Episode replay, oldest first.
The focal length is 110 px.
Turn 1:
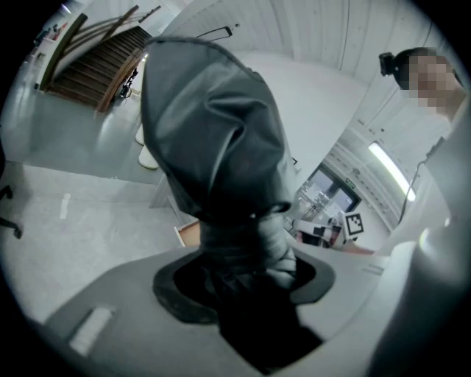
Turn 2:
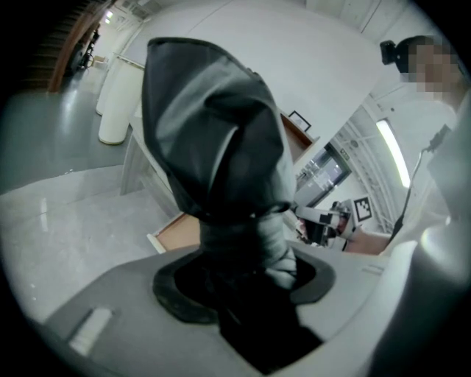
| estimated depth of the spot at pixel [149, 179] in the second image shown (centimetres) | 81.7 |
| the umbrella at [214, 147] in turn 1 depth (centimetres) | 6.2 |
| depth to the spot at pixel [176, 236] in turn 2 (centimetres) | 44.7 |
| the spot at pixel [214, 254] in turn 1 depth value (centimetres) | 7.5 |
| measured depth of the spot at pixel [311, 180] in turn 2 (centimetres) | 315.6 |
